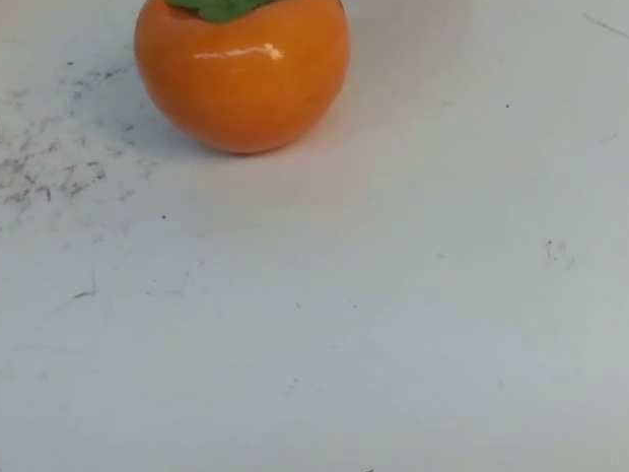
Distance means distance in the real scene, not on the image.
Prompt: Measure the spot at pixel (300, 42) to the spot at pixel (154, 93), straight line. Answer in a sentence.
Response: Measured in 3D, the distance from the spot at pixel (300, 42) to the spot at pixel (154, 93) is 6.0 cm.

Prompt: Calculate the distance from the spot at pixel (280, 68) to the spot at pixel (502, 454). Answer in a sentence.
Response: The direct distance between the spot at pixel (280, 68) and the spot at pixel (502, 454) works out to 16.6 cm.

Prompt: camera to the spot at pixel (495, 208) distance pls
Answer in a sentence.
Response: The depth of the spot at pixel (495, 208) is 33.5 cm.

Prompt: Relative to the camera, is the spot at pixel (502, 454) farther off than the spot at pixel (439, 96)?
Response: No

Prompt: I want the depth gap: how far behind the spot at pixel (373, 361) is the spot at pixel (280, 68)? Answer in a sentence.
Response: From the camera, the spot at pixel (280, 68) is more distant than the spot at pixel (373, 361) by 5.6 cm.

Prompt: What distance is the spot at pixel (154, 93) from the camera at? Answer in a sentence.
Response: The photo places the spot at pixel (154, 93) at a depth of 36.2 cm.

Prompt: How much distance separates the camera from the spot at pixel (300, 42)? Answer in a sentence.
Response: The distance between the lens and the spot at pixel (300, 42) is 34.7 cm.

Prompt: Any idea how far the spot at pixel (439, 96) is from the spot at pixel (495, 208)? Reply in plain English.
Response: Straight-line distance, the spot at pixel (439, 96) to the spot at pixel (495, 208): 7.9 cm.

